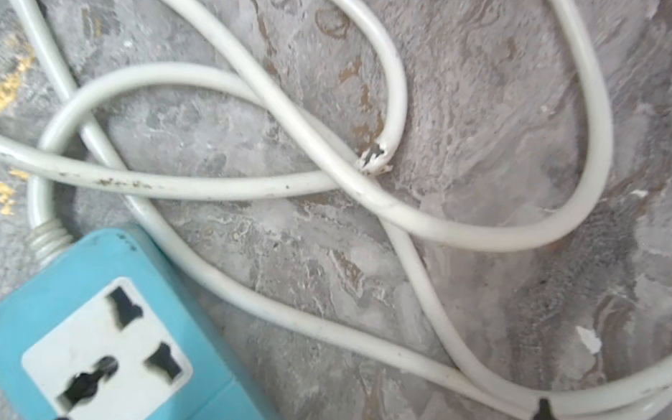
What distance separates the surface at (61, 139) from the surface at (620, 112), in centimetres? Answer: I get 21.6 cm.
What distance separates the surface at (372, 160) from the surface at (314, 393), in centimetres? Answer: I get 7.9 cm.
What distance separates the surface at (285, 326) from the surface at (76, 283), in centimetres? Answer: I get 6.8 cm.
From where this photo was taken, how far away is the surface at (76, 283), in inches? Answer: Its depth is about 5.1 in.
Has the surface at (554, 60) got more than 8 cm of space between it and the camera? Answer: Yes.
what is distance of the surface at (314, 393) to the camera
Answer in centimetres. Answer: Roughly 17.4 cm from the viewpoint.
